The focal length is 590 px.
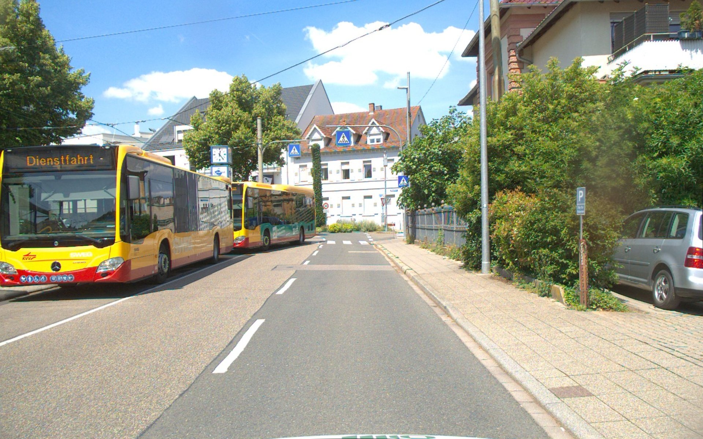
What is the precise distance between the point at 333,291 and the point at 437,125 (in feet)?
59.4

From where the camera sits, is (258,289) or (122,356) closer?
(122,356)

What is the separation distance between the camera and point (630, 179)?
13.4 metres

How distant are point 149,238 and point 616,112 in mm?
10735

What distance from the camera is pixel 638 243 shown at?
10.7 metres

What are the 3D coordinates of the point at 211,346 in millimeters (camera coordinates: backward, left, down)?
(-7143, 1759, 1500)

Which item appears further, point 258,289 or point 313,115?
point 313,115

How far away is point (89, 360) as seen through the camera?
6.44 meters

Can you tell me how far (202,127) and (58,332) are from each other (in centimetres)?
3742

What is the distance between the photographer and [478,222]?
14.1 metres

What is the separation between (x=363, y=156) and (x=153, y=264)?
51.2 metres

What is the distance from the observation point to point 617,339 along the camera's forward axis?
22.1ft

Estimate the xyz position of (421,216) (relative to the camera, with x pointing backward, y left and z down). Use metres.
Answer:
(-26.05, -2.85, 0.00)

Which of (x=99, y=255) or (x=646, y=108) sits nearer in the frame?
(x=99, y=255)

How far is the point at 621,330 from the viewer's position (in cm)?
715

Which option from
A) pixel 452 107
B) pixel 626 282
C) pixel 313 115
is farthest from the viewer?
pixel 313 115

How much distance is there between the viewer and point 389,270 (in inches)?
670

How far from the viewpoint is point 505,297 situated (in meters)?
10.1

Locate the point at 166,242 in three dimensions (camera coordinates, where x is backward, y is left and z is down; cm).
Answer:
(-1460, 470, 63)

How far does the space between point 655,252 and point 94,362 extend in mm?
8845

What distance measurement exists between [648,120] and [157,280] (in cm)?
1176

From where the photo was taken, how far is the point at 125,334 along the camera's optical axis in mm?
7921

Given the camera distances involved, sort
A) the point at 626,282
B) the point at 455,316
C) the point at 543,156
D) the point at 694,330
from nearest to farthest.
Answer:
the point at 694,330 → the point at 455,316 → the point at 626,282 → the point at 543,156
